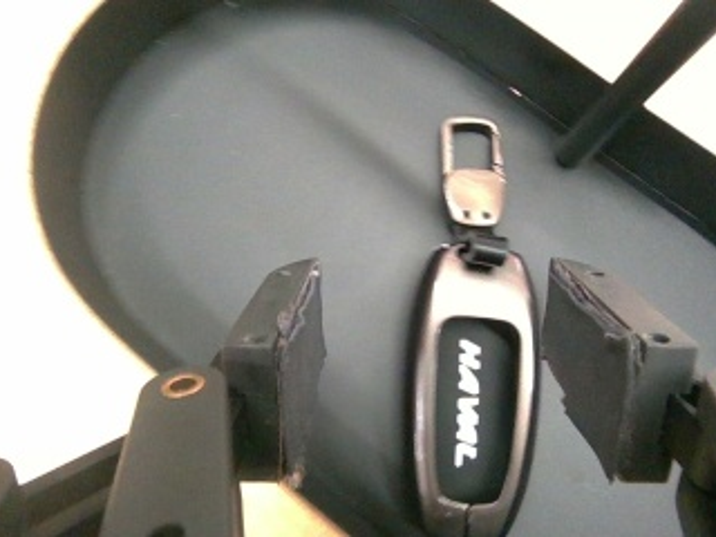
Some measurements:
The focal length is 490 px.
- What's the depth of the surface at (x=363, y=379) in this frame in inches? Round it. Reply in plain English.
- Maybe 6 inches.
- How do the surface at (x=66, y=347) and the surface at (x=258, y=43) compare, which is closer to the camera? Reply in plain English.
- Looks like the surface at (x=66, y=347).
- ok so the surface at (x=153, y=385) and the surface at (x=455, y=515), which one is further away from the camera in this shot
Reply in plain English.
- The surface at (x=455, y=515) lies farther out.
- distance from camera to the surface at (x=345, y=267) in inches? Round it. Reply in plain English.
- It's about 7 inches away.
- What's the depth to the surface at (x=338, y=265) in inches? Round it. Reply in plain English.
- 7 inches, roughly.
- The surface at (x=153, y=385) from the surface at (x=363, y=379), distance in inches? Round it. Reply in plain English.
- 4 inches or so.
